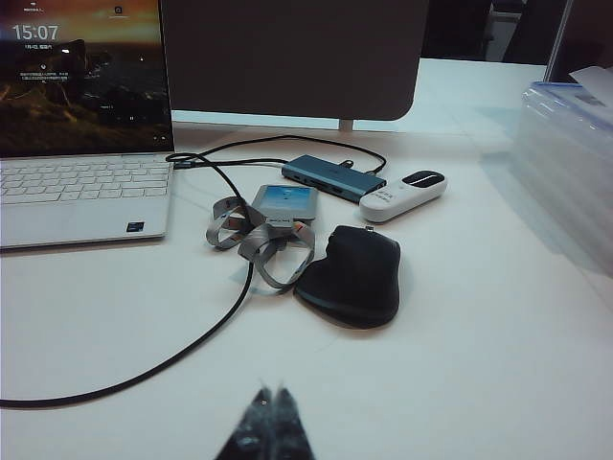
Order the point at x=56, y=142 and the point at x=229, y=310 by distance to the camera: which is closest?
the point at x=229, y=310
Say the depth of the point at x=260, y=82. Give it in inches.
~26.4 inches
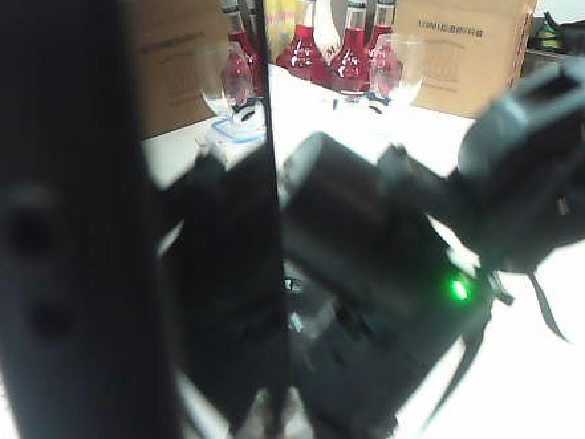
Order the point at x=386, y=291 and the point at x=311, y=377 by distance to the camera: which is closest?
the point at x=386, y=291
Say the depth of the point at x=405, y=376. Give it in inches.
~10.1 inches
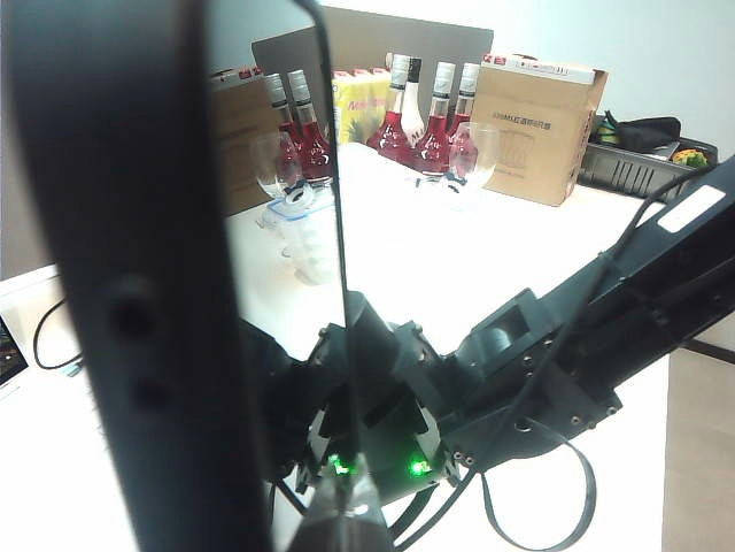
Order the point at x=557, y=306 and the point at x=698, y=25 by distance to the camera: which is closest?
the point at x=557, y=306
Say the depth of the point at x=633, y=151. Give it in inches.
~54.7 inches
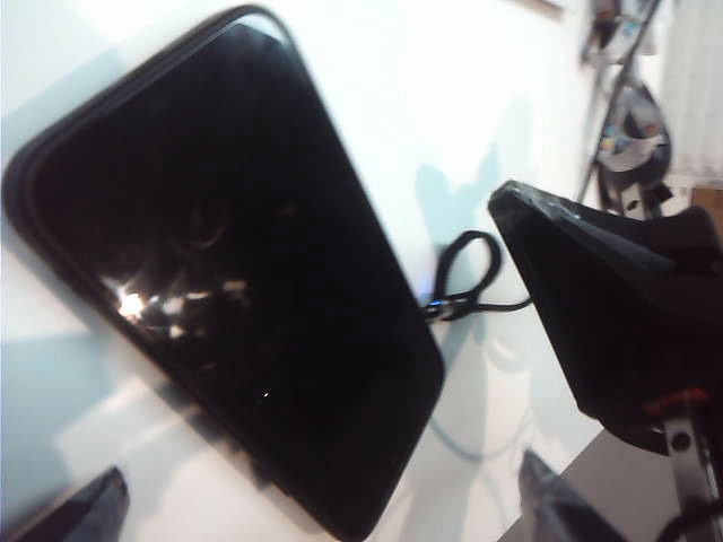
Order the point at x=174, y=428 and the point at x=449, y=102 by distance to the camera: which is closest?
the point at x=174, y=428
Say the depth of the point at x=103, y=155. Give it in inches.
~3.8 inches
